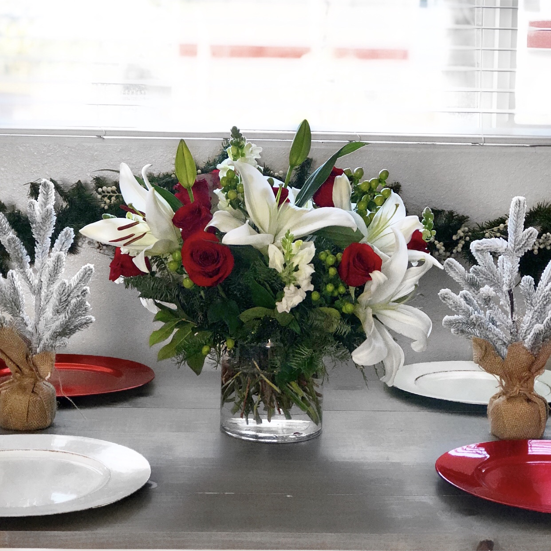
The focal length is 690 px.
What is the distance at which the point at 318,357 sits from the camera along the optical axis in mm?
945

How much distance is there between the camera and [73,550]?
0.71 m

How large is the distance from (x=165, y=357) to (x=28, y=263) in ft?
1.02

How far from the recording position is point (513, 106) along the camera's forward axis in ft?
5.16

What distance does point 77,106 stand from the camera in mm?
1520

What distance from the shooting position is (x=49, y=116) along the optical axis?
1.52 meters

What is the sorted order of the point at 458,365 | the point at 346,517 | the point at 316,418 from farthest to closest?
1. the point at 458,365
2. the point at 316,418
3. the point at 346,517

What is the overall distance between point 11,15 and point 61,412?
35.2 inches

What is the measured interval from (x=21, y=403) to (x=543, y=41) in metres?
1.33

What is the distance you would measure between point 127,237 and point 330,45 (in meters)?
0.83

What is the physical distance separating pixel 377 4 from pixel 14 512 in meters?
1.27

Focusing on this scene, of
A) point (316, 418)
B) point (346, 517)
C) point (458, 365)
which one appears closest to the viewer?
point (346, 517)

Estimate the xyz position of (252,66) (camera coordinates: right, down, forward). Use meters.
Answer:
(-0.05, -0.46, 1.54)

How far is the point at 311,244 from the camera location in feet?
2.89

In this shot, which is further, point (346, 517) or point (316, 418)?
point (316, 418)

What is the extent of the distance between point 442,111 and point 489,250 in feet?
1.74

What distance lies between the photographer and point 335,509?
2.61 feet

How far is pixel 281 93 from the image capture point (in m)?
1.54

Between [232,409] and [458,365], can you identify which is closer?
[232,409]

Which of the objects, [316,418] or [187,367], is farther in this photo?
[187,367]

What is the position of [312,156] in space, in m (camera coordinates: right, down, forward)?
(0.08, -0.26, 1.49)

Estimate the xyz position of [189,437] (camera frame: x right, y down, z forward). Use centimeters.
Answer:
(-13, 24, 104)

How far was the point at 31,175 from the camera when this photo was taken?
1.48 meters
